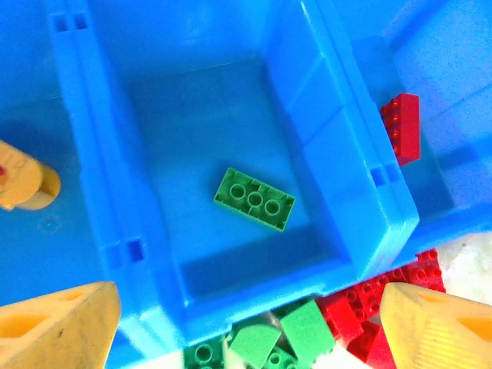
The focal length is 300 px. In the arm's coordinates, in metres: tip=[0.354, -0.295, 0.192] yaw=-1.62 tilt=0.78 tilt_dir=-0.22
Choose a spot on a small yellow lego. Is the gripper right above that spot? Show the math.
Small yellow lego: at (29, 184)
Where the gripper would land: (217, 267)
Offset right in the picture ≈ -0.143 m
Offset up in the picture ≈ 0.058 m
Picture right, in the arm's axes = (cos(yaw), sin(yaw)) = (cos(-1.62), sin(-1.62)) = (-0.049, -0.999)
Picture up, in the arm's axes = (-sin(yaw), cos(yaw)) = (0.999, -0.049)
Move = offset right × picture right + offset up × picture up = -0.143 × (-0.049, -0.999) + 0.058 × (0.999, -0.049) = (0.065, 0.140) m
Target = tip + move = (0.354, -0.295) + (0.065, 0.140) = (0.419, -0.155) m
Length of the move = √(0.065² + 0.140²) = 0.154 m
Lined up (within 0.02 m)? 0.154 ≥ 0.02, so no
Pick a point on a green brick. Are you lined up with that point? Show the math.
Green brick: at (241, 192)
Where the gripper would land: (217, 267)
Offset right in the picture ≈ 0.018 m
Offset up in the picture ≈ 0.063 m
Picture right, in the arm's axes = (cos(yaw), sin(yaw)) = (cos(-1.62), sin(-1.62)) = (-0.049, -0.999)
Picture up, in the arm's axes = (-sin(yaw), cos(yaw)) = (0.999, -0.049)
Move = offset right × picture right + offset up × picture up = 0.018 × (-0.049, -0.999) + 0.063 × (0.999, -0.049) = (0.062, -0.021) m
Target = tip + move = (0.354, -0.295) + (0.062, -0.021) = (0.416, -0.316) m
Length of the move = √(0.062² + (-0.021)²) = 0.065 m
Lined up (within 0.02 m)? 0.065 ≥ 0.02, so no
